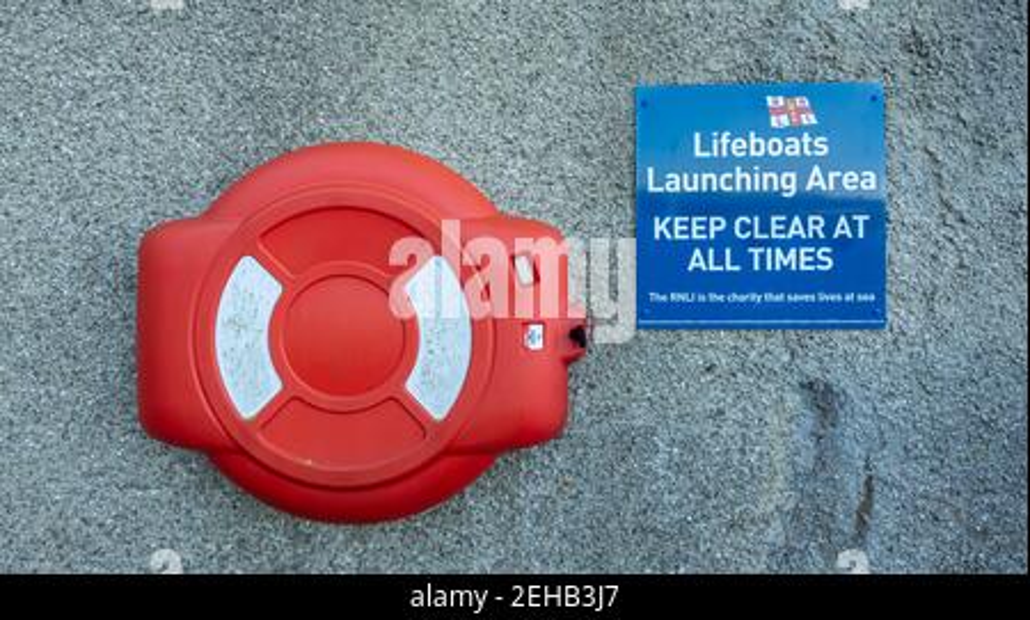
Query: Between the blue sign at pixel (761, 207) and the red plastic lifebuoy case at pixel (349, 337), what's the distance?
Result: Estimated: 0.82 metres.
Query: What's the z-distance of the blue sign at pixel (761, 207) from the camera?
Result: That's 3.20 metres.
Query: What's the physical length of the white reflective tape at pixel (248, 337)?
Result: I'd say 0.29 metres.
